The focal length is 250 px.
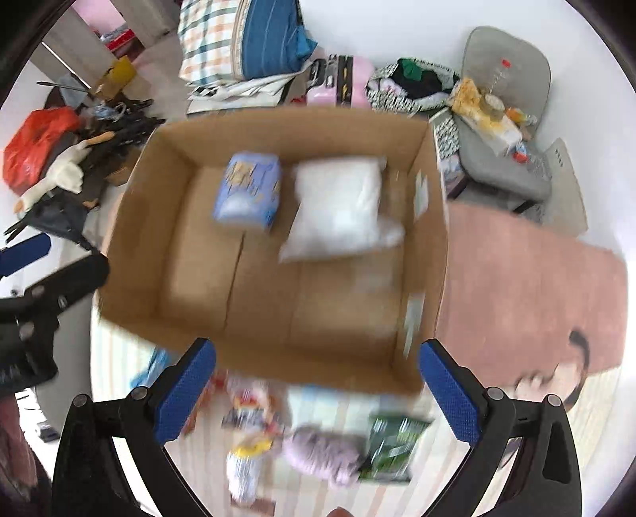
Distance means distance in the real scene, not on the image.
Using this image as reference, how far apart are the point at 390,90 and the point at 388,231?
2.356ft

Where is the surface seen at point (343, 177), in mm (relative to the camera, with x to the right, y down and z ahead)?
(28, -90, 230)

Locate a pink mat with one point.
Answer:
(528, 286)

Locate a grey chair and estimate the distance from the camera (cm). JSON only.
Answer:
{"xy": [481, 168], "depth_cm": 58.0}

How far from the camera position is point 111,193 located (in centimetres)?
126.7

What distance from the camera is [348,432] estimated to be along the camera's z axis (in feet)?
0.802

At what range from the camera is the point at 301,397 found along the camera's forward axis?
25.9 cm

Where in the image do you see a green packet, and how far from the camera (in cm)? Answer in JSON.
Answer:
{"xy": [392, 446], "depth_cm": 21.6}

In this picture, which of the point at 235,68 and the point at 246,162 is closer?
the point at 246,162

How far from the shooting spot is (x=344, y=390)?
0.164 meters

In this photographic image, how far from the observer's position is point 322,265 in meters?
0.276

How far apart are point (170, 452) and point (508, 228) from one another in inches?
24.30

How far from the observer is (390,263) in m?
0.267

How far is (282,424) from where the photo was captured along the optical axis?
25.2 cm

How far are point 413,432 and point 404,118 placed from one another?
33.6 cm

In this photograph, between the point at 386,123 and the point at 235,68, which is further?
the point at 235,68

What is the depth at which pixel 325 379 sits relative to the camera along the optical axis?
185 millimetres

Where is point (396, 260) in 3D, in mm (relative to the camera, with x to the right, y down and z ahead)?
(91, -10, 266)

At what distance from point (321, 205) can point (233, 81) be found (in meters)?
0.807
